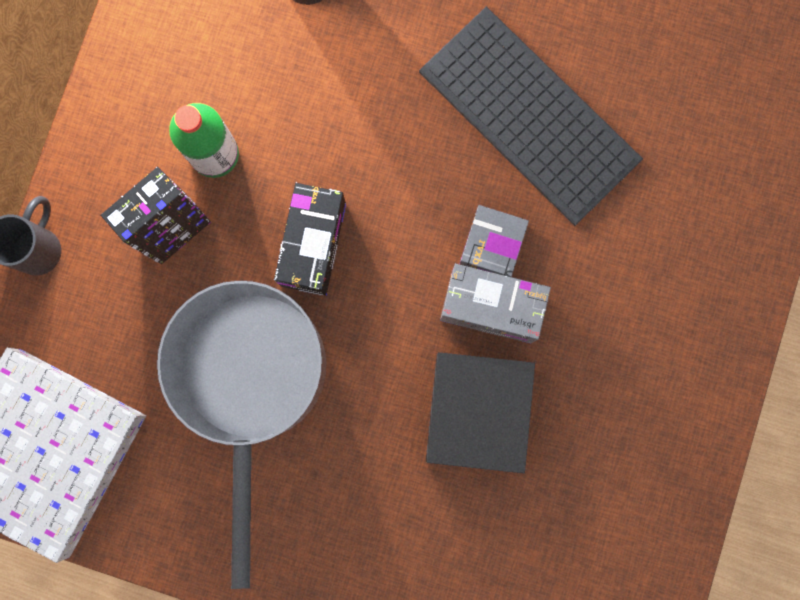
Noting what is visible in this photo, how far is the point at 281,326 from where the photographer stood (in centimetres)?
129.6

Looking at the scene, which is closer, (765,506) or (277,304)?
(277,304)

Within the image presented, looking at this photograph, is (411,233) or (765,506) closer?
(411,233)

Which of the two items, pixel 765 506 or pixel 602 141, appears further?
pixel 765 506

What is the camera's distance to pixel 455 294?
4.027 feet

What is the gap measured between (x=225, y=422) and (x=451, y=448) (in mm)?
302

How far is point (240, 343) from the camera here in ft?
4.244

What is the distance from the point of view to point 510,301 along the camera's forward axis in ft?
4.023

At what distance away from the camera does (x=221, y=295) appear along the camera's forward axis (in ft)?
4.100

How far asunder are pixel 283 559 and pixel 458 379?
1.083 ft

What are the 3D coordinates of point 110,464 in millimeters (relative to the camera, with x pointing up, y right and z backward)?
(-209, -368, -1233)

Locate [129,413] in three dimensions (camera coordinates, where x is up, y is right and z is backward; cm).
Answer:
(-14.5, -34.5, -123.7)

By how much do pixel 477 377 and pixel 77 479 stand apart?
0.524m

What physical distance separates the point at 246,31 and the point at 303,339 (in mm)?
436

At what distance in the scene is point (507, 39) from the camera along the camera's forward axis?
4.346 feet

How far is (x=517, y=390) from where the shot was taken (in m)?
1.234

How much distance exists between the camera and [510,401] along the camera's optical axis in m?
1.233
